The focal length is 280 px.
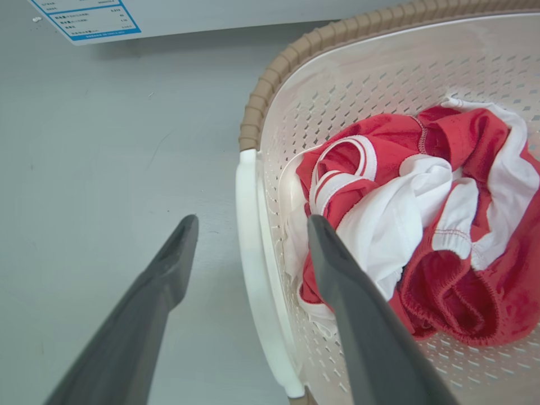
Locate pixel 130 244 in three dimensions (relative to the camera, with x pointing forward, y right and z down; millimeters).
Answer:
(275, -144, 44)

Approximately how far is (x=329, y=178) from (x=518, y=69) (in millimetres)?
165

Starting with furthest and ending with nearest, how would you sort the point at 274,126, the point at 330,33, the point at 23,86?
1. the point at 23,86
2. the point at 274,126
3. the point at 330,33

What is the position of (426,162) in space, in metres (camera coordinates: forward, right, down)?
(0.219, 0.121, -0.030)

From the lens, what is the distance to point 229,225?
11.12 inches

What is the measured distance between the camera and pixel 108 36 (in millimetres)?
249

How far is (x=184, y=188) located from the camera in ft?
0.94

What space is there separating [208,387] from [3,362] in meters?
0.22

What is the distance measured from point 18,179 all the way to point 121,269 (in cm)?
15.3

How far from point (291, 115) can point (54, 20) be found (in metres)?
0.22

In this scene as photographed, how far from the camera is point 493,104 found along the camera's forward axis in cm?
24.7

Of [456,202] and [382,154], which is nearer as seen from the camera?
[456,202]

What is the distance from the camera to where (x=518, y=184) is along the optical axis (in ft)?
0.77

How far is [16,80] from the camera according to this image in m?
0.29

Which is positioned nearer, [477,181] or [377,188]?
[377,188]

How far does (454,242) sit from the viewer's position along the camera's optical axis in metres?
0.18

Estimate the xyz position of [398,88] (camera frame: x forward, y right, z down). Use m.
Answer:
(0.219, 0.100, -0.088)

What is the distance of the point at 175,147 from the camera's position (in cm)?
29.2

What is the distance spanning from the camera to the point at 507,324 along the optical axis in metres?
0.20

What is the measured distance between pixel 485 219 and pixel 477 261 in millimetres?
51

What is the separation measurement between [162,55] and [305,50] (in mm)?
230

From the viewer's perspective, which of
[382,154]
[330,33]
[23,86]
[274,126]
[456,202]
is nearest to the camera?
[330,33]

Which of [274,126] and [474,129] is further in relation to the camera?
[474,129]
